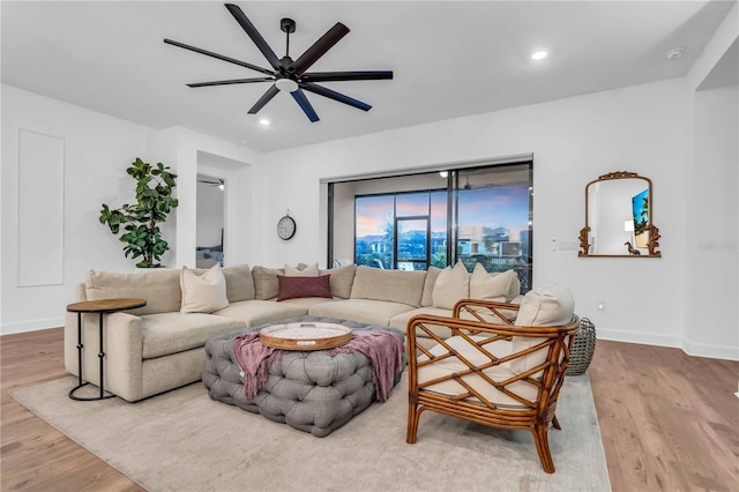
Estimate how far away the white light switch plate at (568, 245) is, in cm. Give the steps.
Edge pixels: (554, 245), (579, 245)
Physical span ≈ 30.0 cm
Span in the image = 579 - 554 = 25 px
Focal length ≈ 360 px
Distance = focal length · physical span / span in the image = 360 · 30.0 / 25 = 432.0 cm
